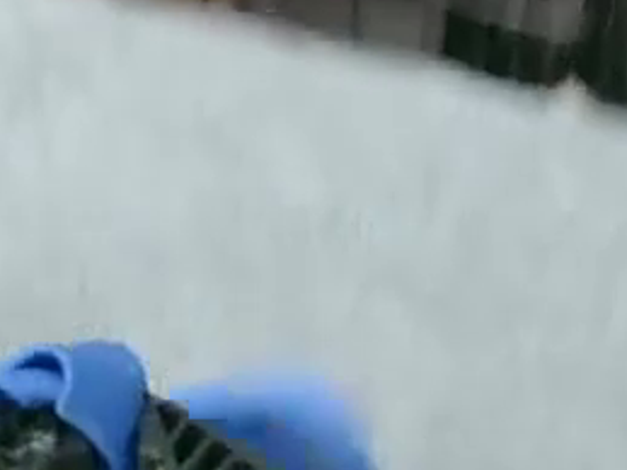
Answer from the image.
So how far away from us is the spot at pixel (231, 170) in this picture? around 20.0 inches
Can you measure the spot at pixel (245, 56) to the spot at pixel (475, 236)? around 5.8 inches
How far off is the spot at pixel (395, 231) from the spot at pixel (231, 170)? around 3.2 inches
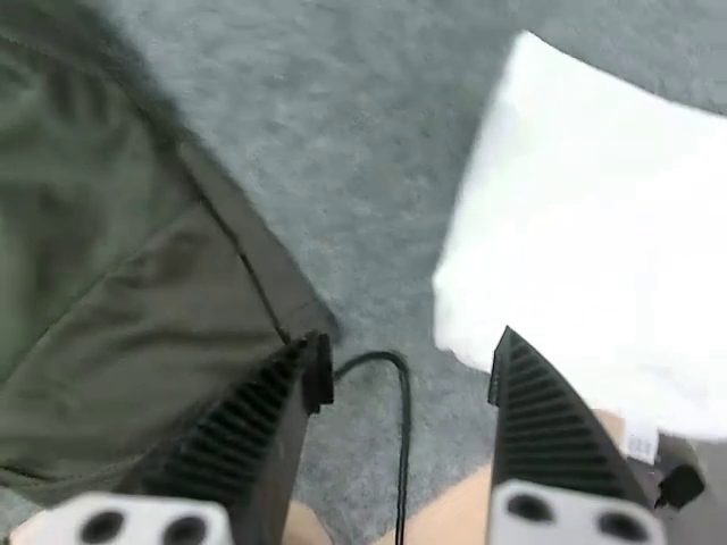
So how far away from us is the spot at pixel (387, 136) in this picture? around 8.9 inches
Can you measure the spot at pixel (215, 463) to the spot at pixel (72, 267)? around 6.2 inches
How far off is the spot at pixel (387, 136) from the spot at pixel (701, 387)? around 7.4 inches
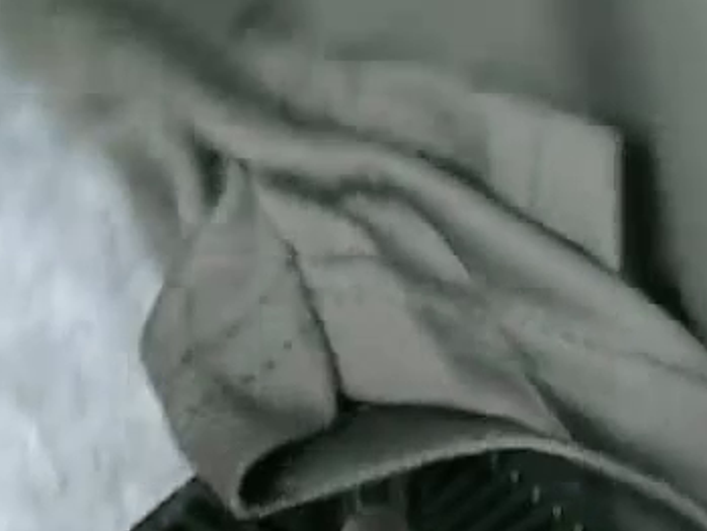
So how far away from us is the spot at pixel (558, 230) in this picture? around 5.0 inches
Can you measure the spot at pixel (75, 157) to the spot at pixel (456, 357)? around 2.4 inches
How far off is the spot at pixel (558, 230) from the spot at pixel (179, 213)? around 2.1 inches
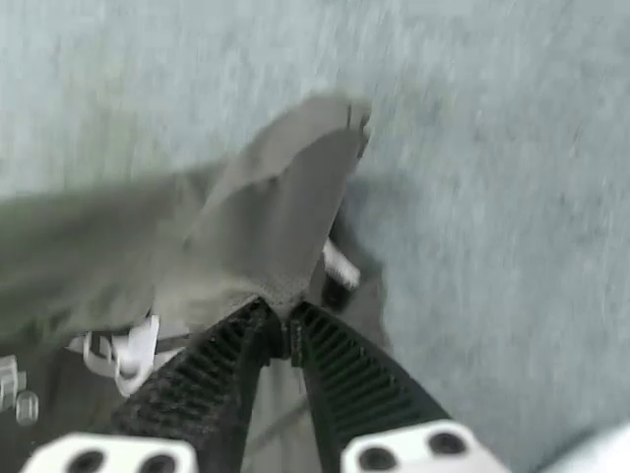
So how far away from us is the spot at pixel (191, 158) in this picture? around 11.0 inches
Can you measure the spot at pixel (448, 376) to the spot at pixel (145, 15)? around 11.6 inches
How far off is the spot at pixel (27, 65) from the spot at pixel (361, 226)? around 9.0 inches
